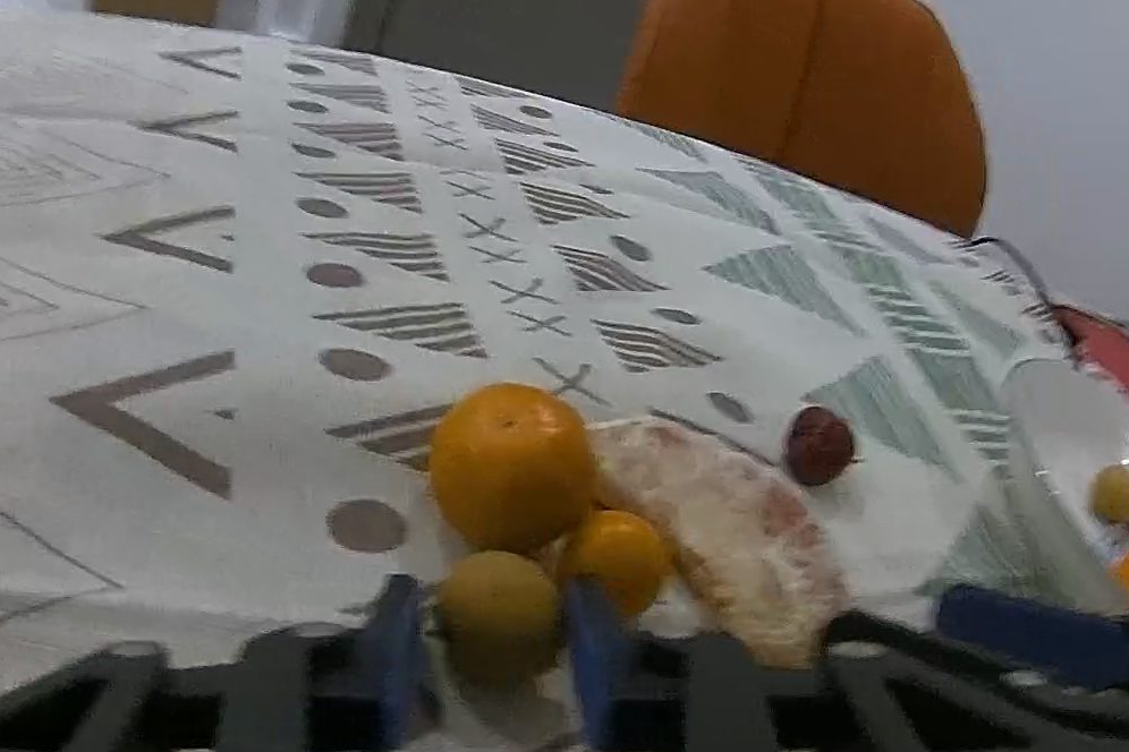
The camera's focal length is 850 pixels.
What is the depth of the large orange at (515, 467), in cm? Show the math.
Real size ≈ 3.7 cm
Opposite edges: (430, 458), (593, 476)
Size in pixels = √((593 - 430)² + (476 - 458)²) = 164 px
Distance from the camera = focal length × real size / size in pixels = 850 × 3.7 / 164 = 19.2 cm
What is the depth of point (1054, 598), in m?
0.249
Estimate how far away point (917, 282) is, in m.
0.444
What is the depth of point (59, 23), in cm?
36.8
